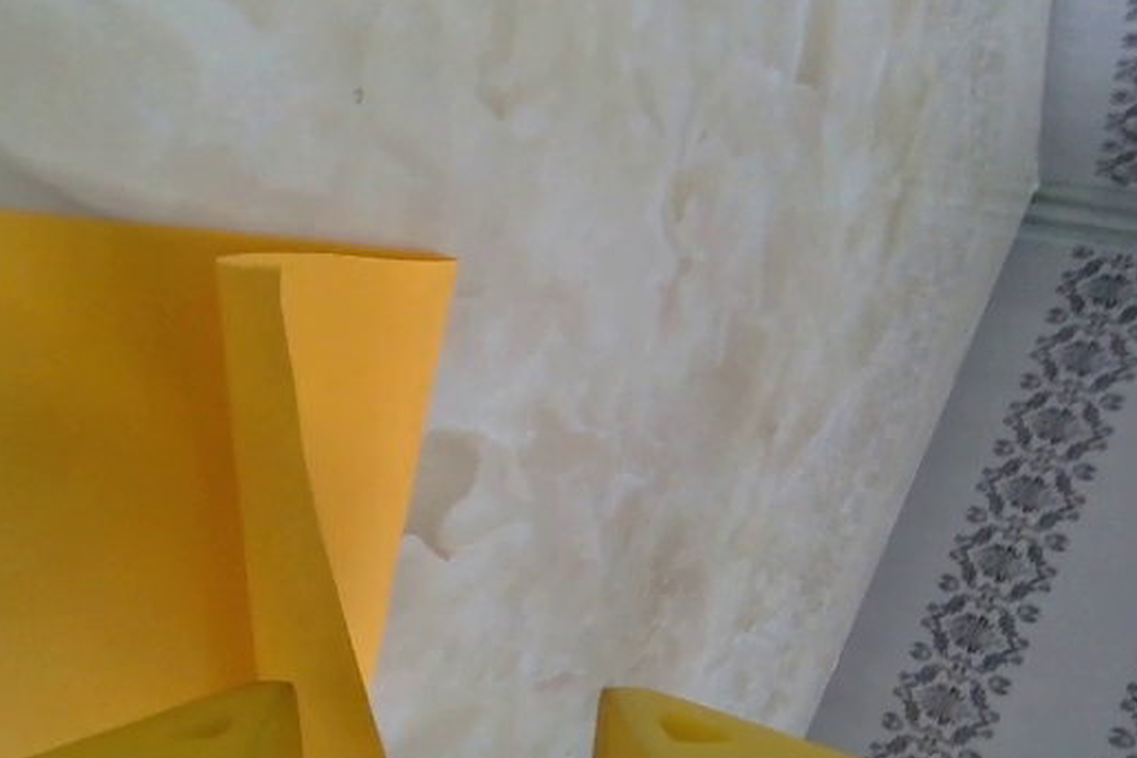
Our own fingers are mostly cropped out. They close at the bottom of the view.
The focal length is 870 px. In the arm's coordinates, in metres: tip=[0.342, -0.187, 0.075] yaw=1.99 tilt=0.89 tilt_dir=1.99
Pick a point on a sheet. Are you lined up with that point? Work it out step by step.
Sheet: at (40, 514)
Where the gripper would land if it went straight down: (137, 532)
Offset right in the picture ≈ -0.012 m
Offset up in the picture ≈ 0.009 m
Picture right, in the arm's axes = (cos(yaw), sin(yaw)) = (cos(1.99), sin(1.99)) = (-0.407, 0.913)
Picture up, in the arm's axes = (-sin(yaw), cos(yaw)) = (-0.913, -0.407)
Move = offset right * picture right + offset up * picture up = -0.012 * (-0.407, 0.913) + 0.009 * (-0.913, -0.407) = (-0.003, -0.015) m
Goal = tip + move = (0.342, -0.187) + (-0.003, -0.015) = (0.339, -0.202) m
Distance to move = sqrt((-0.003)^2 + (-0.015)^2) = 0.015 m
Lined up (within 0.02 m)? 0.015 < 0.02, so yes
